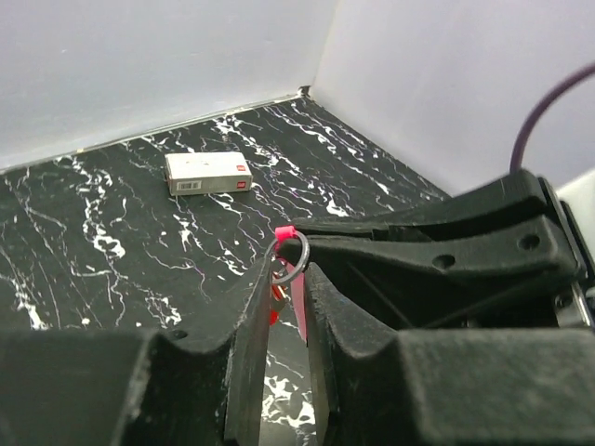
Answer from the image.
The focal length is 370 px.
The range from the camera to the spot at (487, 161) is 65.6 cm.
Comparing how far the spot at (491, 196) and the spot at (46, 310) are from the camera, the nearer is the spot at (491, 196).
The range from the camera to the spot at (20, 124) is 47.0 cm.
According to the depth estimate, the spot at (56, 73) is 46.8 cm from the camera.
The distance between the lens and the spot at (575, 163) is 56.8 cm.
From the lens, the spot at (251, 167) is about 58.9 cm away.
